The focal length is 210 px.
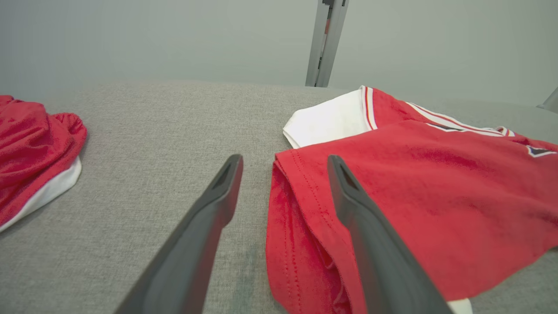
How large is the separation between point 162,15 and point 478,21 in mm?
872

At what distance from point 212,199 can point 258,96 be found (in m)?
0.263

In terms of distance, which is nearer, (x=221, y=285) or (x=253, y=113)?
(x=221, y=285)

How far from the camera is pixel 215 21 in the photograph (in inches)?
20.95

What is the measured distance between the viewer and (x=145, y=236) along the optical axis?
0.488 ft

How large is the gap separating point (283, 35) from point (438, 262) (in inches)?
23.27

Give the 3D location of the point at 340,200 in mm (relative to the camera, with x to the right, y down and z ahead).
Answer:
(24, 20, 83)

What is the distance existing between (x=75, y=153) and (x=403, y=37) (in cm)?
75.8

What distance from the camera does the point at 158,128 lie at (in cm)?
23.9

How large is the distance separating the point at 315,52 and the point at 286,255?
600 mm

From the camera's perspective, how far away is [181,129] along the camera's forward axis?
0.240 metres

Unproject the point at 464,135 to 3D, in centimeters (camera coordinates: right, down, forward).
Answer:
(16.2, -1.3, 17.9)

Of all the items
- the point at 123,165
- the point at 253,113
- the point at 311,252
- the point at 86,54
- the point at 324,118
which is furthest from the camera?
the point at 86,54

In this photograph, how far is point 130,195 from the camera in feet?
0.564

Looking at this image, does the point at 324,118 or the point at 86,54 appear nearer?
the point at 324,118

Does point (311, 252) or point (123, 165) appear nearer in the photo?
point (311, 252)

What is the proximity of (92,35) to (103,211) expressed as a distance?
0.606 meters

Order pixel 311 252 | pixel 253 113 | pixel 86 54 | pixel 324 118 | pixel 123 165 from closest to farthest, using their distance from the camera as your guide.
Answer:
pixel 311 252
pixel 123 165
pixel 324 118
pixel 253 113
pixel 86 54

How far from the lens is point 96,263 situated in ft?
0.437

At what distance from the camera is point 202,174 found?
0.192 meters

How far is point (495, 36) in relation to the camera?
23.94 inches

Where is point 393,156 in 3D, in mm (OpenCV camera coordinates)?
(92, 5, 169)

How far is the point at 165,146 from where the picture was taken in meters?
0.217
